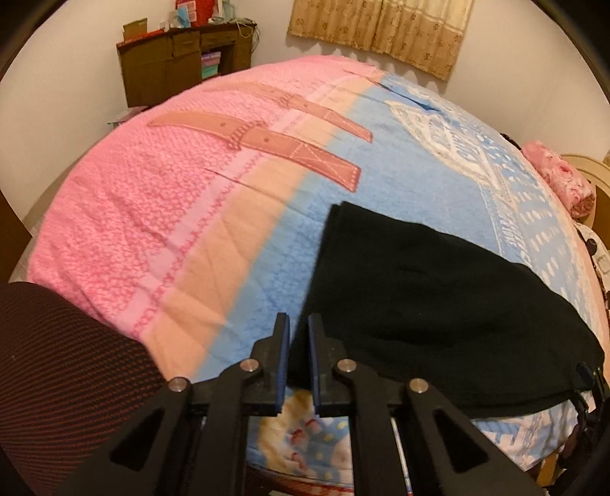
### Does the point at [369, 338] sit beyond the 5.6 centimetres mark from the camera?
yep

### Please compare the point at [182, 78] and the point at [291, 432] and say which is nearer to the camera.
the point at [291, 432]

### What is the distance between the camera and the point at [177, 88]? Spell it out.
one hundred ten centimetres

### Is the point at [463, 288] less than 30 centimetres from the camera?
yep

### Does the gap between the lens and the point at [471, 370] exceed 30 centimetres?
nope

### If I'm looking through this camera, how far away is the point at [296, 428]? Spell it out.
twelve centimetres

